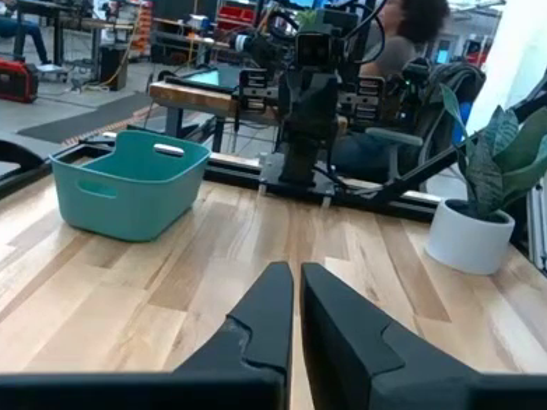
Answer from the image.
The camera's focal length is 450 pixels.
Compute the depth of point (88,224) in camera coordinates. Roughly 49.9 centimetres
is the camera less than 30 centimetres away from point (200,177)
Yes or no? No
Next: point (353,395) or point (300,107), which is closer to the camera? Point (353,395)
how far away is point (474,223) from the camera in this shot Roughly 57.4 centimetres
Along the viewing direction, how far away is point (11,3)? Roughly 461.6 centimetres
